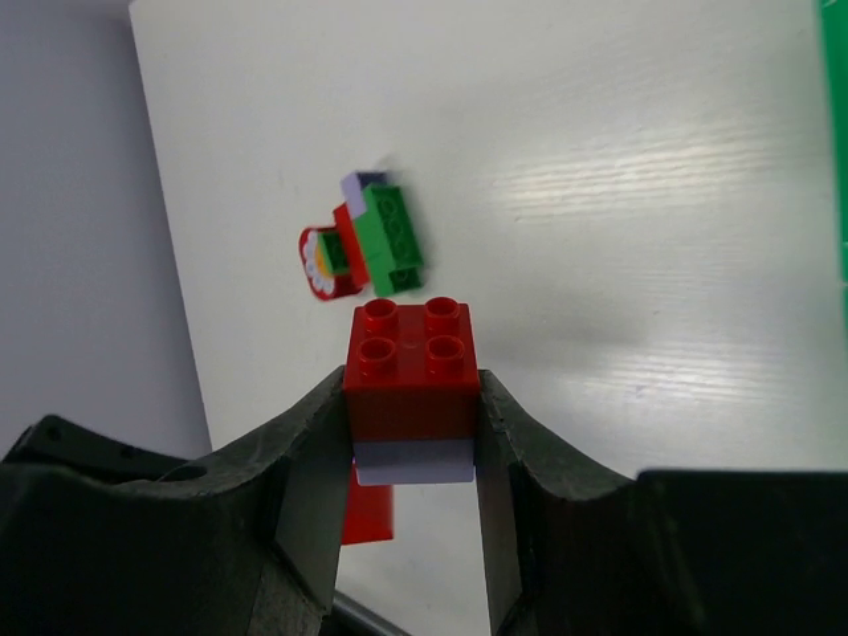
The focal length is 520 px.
Q1. Robot, how far are your fingertips from the red lego located at (x=411, y=374)? Roughly is fine.
A1. 2 centimetres

Q2. How far away from the viewer does the purple lego located at (x=422, y=460) sit? Roughly is fine.
A2. 14 centimetres

